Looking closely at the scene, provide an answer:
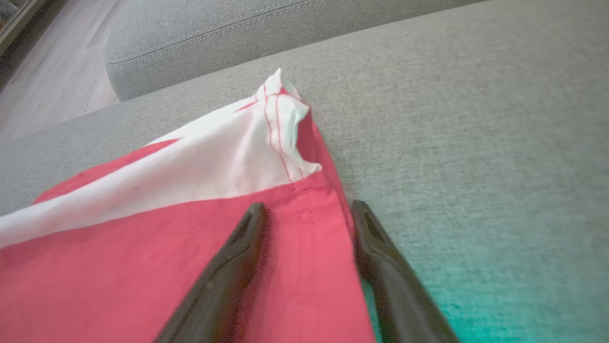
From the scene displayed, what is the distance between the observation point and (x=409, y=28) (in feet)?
0.50

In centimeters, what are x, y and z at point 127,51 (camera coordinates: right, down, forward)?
(-24.6, -16.6, 35.3)

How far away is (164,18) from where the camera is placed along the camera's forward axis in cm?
33.7

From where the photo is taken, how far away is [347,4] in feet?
0.87

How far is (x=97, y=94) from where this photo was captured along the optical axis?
110.7 cm

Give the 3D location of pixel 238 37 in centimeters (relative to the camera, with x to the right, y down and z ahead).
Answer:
(-7.7, -15.6, 30.3)

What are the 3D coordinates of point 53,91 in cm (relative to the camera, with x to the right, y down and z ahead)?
(-129.8, -41.5, 127.0)

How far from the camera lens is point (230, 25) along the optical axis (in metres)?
0.30

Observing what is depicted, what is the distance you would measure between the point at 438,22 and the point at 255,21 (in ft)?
0.70

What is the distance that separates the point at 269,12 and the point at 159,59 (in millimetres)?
164

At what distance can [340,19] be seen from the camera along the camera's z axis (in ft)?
0.90

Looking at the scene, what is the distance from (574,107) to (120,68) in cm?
46.7

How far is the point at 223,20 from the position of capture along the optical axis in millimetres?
302

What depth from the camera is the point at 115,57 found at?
1.185 feet

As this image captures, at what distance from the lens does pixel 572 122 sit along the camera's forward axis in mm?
84

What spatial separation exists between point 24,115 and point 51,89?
182 mm
